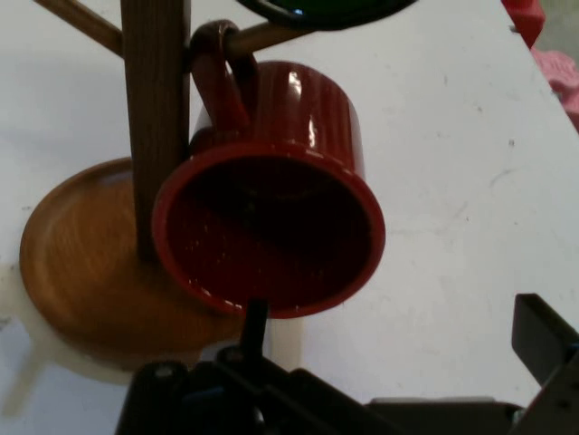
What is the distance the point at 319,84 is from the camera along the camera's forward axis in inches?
10.29

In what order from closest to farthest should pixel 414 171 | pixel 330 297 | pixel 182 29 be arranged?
pixel 182 29 < pixel 330 297 < pixel 414 171

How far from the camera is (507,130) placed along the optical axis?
1.578ft

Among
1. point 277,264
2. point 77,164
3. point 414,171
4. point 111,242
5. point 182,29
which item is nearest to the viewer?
point 182,29

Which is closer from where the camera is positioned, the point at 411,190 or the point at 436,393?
the point at 436,393

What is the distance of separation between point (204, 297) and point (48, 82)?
27.6 cm

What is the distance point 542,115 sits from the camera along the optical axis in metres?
0.51

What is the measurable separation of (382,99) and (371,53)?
0.265ft

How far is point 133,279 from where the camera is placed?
30.1 centimetres

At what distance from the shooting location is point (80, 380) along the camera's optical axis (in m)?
0.27

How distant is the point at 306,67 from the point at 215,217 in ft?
0.30

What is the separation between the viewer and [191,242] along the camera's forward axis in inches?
10.50

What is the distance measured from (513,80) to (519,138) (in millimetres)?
99

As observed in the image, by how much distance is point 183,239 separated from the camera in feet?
0.85

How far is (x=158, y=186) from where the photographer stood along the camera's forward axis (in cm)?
26.4

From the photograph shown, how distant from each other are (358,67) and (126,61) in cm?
33.9

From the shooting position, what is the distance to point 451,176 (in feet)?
1.40

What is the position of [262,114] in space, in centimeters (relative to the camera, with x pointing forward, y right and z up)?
(22.7, -1.1, 4.3)

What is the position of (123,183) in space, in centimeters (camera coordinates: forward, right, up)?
(35.0, -10.6, 2.1)

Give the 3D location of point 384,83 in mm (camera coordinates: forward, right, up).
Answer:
(508, 87, 123)

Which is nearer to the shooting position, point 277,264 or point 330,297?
point 330,297

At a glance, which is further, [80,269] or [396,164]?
[396,164]
